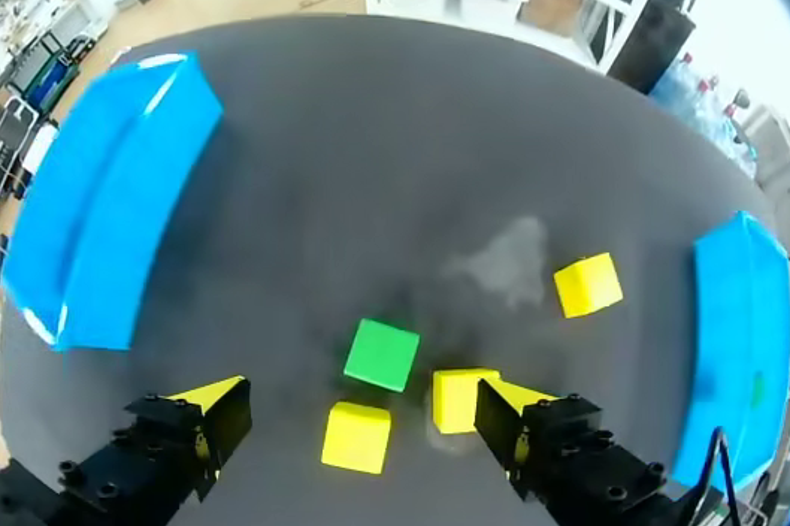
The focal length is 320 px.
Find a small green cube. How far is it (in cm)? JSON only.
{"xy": [383, 353], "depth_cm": 14.2}
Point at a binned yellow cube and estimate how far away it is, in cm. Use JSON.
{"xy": [456, 386], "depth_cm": 13.7}
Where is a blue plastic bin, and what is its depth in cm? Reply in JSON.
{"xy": [127, 193], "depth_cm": 15.0}
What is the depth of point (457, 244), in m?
0.183
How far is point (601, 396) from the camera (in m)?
0.152
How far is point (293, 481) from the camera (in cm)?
15.5
